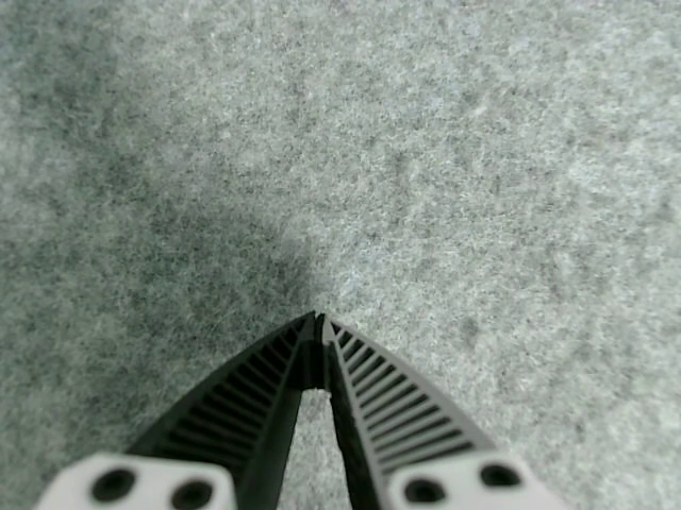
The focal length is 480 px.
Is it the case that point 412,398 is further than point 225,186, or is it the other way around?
point 225,186

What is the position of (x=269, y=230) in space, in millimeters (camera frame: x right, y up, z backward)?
(-17, 6, -130)

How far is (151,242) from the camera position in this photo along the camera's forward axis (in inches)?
5.01

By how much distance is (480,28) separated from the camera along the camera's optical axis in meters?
0.137

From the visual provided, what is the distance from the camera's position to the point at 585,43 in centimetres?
13.9

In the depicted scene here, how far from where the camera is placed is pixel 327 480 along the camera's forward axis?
0.425ft

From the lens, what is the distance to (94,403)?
124 mm

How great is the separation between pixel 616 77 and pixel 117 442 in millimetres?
170

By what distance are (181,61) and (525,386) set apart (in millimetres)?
128

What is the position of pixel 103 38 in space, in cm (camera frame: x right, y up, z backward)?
(-6.0, 5.5, -12.7)

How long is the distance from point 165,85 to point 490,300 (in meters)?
0.105

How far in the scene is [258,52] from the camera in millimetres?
131

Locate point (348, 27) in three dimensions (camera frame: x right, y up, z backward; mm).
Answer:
(5, 61, -134)

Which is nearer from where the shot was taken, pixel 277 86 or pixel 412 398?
pixel 412 398

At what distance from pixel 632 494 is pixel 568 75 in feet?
0.394

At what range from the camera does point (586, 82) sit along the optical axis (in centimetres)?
14.0

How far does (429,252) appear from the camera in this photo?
0.134 metres

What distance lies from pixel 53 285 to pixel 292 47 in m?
0.089

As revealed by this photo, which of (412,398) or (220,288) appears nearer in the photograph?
(412,398)

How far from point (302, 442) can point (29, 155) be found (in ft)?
0.337

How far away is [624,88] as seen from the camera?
5.52 inches
